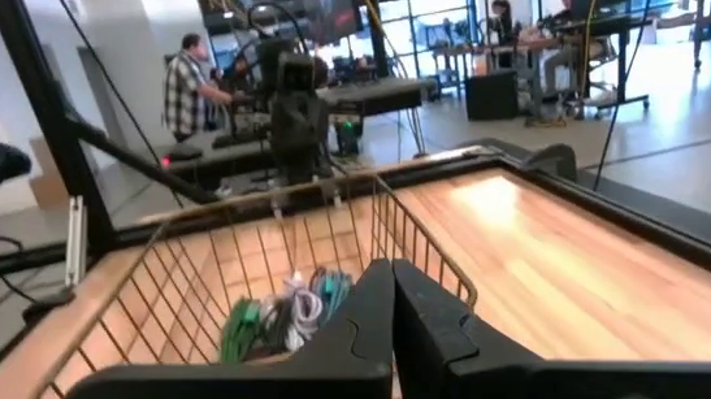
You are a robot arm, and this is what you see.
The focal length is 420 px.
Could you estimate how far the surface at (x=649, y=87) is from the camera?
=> 16.3 ft
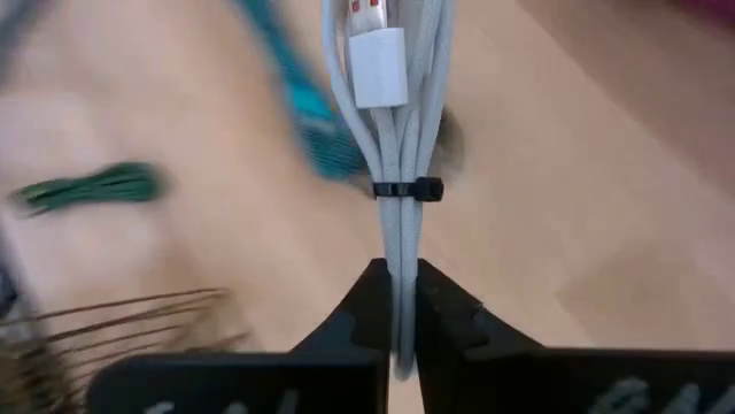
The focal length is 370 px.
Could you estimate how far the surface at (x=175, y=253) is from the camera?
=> 0.9 ft
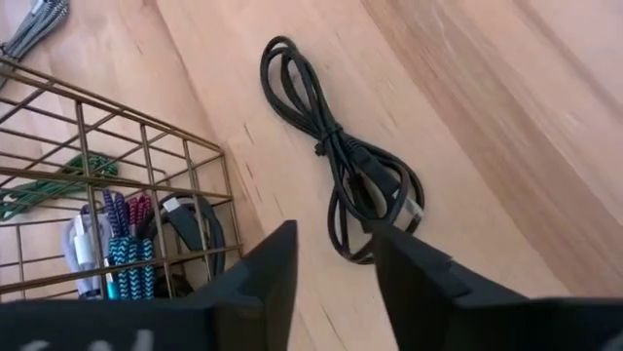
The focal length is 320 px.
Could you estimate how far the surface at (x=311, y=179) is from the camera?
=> 0.6 ft
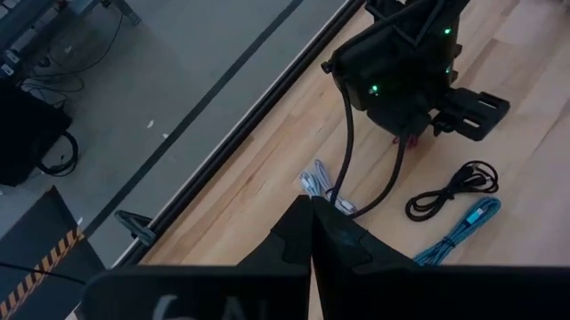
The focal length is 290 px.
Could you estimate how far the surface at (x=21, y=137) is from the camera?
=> 6.4 ft
